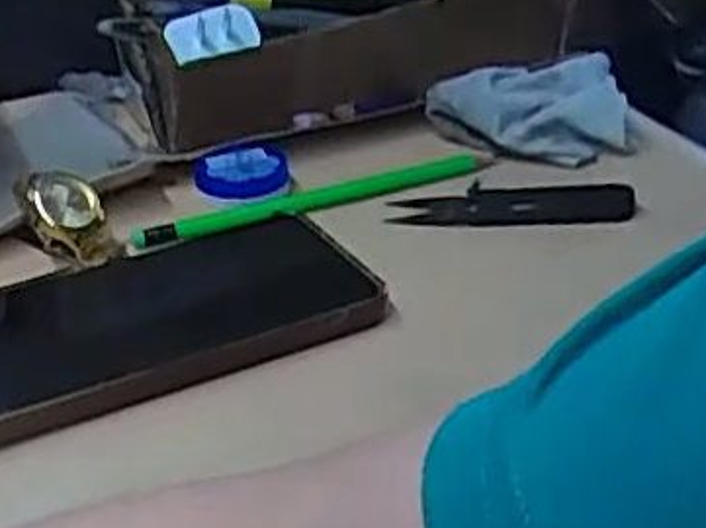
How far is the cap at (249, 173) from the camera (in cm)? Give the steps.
Edge pixels: (195, 186), (289, 164)
Actual span ~ 4.4 cm
Span in pixels = sqrt((289 - 195)**2 + (186 - 164)**2) = 97 px
Focal length ~ 1140 px
Depth = focal length * actual span / span in pixels = 1140 * 4.4 / 97 = 51.7 cm
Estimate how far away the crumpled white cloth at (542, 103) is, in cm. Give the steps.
Edge pixels: (435, 127), (627, 97)
Actual span ~ 9.1 cm
Span in pixels = sqrt((627 - 435)**2 + (127 - 97)**2) = 194 px
Depth = focal length * actual span / span in pixels = 1140 * 9.1 / 194 = 53.5 cm
